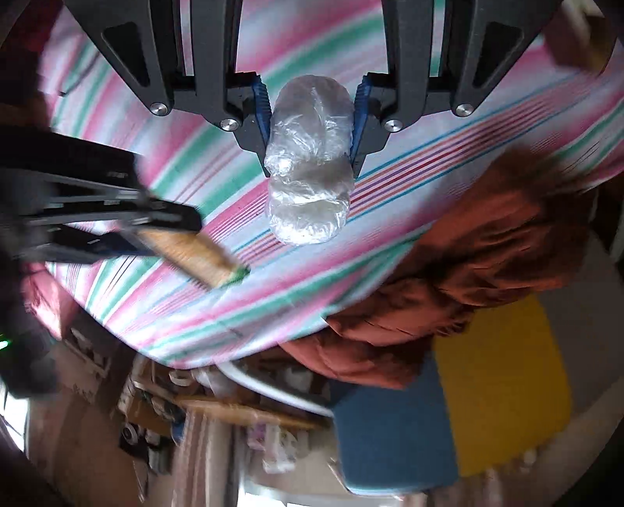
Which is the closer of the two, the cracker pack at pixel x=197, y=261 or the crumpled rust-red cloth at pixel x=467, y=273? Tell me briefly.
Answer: The cracker pack, by the look of it.
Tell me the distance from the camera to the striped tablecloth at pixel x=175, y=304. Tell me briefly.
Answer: 30.3 centimeters.
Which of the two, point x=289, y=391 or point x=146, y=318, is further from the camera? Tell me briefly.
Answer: It's point x=289, y=391.
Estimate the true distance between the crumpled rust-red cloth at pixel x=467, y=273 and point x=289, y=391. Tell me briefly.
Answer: It's about 58.6 centimeters.
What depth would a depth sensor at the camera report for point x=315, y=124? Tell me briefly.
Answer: About 9.1 centimeters from the camera.
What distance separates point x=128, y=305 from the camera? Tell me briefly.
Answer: Its depth is about 32.6 centimeters.
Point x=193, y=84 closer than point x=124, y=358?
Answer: Yep
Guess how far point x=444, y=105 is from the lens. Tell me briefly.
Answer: 6.5 centimeters from the camera.
